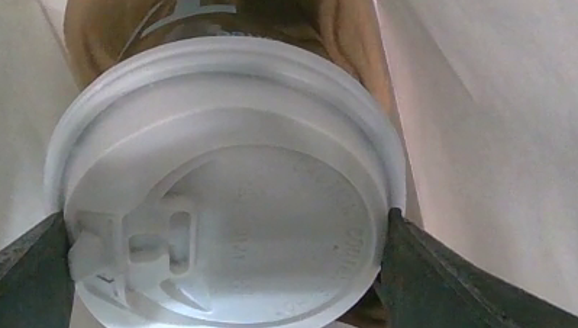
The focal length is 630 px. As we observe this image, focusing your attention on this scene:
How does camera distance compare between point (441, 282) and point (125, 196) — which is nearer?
point (441, 282)

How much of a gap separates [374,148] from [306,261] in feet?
0.106

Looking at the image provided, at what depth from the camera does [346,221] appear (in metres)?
0.146

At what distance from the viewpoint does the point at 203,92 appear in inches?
5.01

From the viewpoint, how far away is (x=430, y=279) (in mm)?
112

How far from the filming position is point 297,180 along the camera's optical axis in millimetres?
139

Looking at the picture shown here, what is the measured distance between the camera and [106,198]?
5.21 inches

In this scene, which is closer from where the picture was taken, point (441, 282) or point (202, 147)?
point (441, 282)

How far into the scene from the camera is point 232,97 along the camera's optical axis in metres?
0.127

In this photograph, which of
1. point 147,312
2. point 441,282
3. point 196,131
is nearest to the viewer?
point 441,282

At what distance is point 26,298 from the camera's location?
4.11 inches

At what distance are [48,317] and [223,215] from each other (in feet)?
0.145

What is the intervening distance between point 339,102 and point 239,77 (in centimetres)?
2.3

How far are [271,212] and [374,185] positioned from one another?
0.078ft

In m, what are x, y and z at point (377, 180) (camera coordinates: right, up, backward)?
(0.019, -0.004, -0.142)

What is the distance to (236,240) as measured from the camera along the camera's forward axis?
147 millimetres

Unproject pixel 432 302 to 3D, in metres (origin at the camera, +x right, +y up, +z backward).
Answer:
(0.025, -0.024, -0.111)

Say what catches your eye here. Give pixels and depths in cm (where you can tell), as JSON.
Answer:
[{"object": "takeout coffee", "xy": [225, 198], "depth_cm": 14.0}, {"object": "white paper bag", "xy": [558, 96]}, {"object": "brown pulp carrier", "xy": [116, 9]}]
